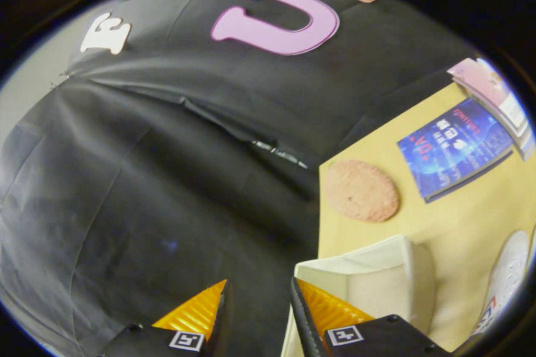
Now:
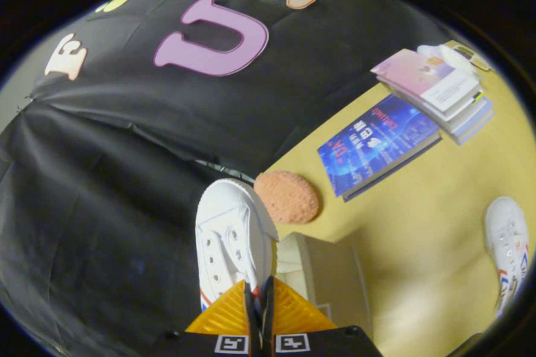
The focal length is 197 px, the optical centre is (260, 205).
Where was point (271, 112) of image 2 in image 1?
[342, 97]
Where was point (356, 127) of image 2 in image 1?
[439, 126]
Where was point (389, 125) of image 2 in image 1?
[473, 129]
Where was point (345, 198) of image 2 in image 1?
[426, 200]
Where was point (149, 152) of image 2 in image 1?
[203, 129]
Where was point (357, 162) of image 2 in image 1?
[444, 163]
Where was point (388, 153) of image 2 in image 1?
[474, 158]
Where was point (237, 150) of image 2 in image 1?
[301, 134]
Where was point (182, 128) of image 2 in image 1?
[243, 106]
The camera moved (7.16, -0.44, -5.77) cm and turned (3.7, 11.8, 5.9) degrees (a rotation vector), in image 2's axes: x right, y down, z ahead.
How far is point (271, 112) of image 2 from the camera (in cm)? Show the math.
Same point in image 1: (342, 97)
Lens distortion: too large to triangulate
Depth by eye ≈ 61.8 cm
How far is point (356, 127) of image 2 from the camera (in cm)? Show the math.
Same point in image 1: (439, 126)
Lens distortion: too large to triangulate
Depth by eye ≈ 39.2 cm
